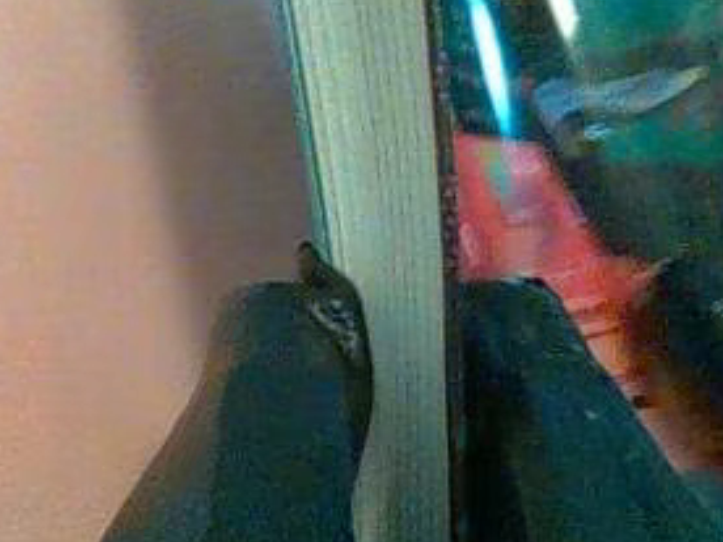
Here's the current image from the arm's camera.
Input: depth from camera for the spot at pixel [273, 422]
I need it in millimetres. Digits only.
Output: 74
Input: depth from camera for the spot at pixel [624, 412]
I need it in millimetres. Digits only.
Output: 77
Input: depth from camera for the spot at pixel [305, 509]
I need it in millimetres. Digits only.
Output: 68
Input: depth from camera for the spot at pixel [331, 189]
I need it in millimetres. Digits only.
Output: 89
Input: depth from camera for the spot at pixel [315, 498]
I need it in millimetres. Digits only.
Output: 69
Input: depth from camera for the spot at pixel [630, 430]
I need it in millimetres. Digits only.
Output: 75
